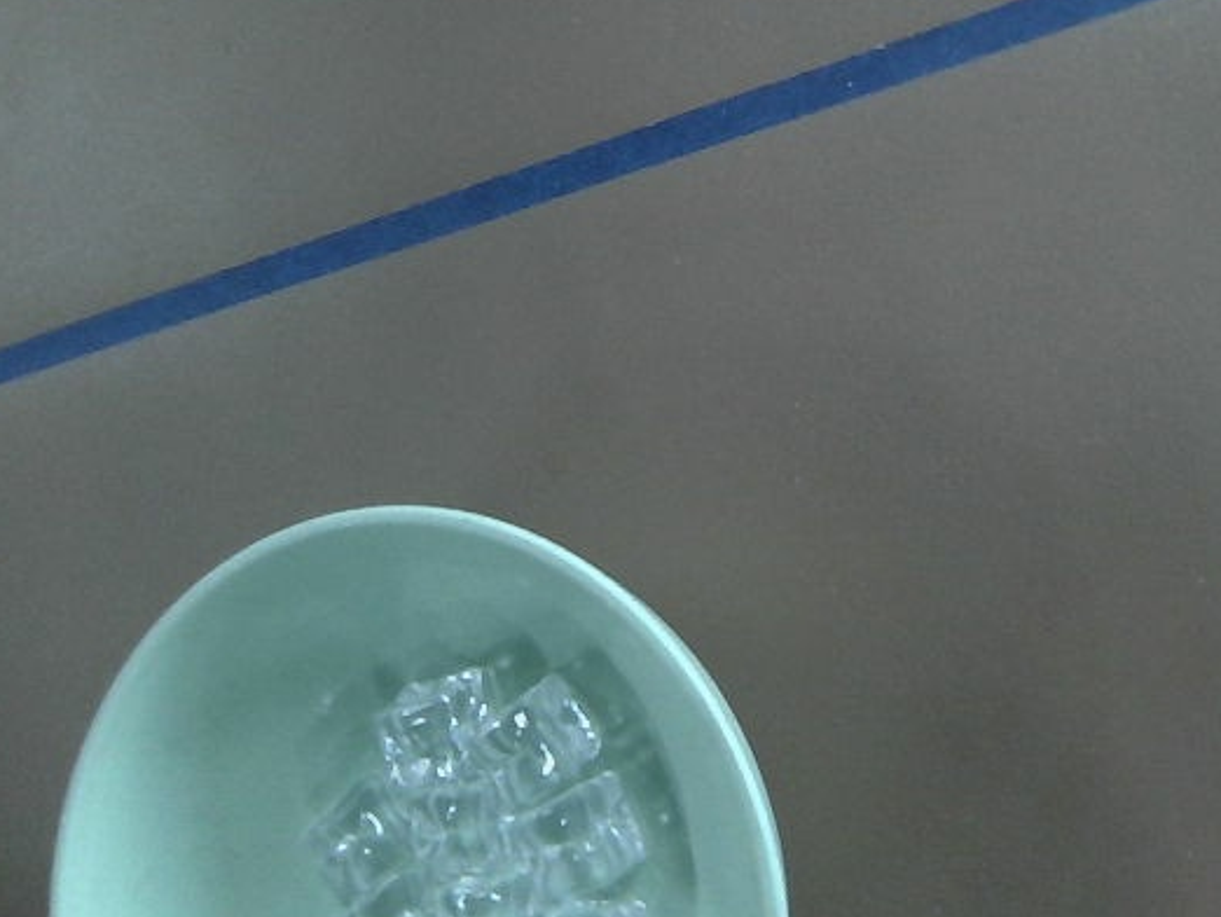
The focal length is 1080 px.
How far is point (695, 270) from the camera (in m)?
0.242
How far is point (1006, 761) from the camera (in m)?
0.209
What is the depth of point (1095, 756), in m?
0.205
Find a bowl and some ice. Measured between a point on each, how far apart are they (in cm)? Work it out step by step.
Bowl: pixel (232, 716), depth ≈ 21.9 cm
Ice: pixel (436, 716), depth ≈ 23.1 cm
Offset across the image ≈ 3.9 cm
Depth offset = 23.1 - 21.9 = 1.2 cm
Distance = sqrt(offset across the image^2 + depth offset^2) = sqrt(3.9^2 + 1.2^2) = 4.1 cm
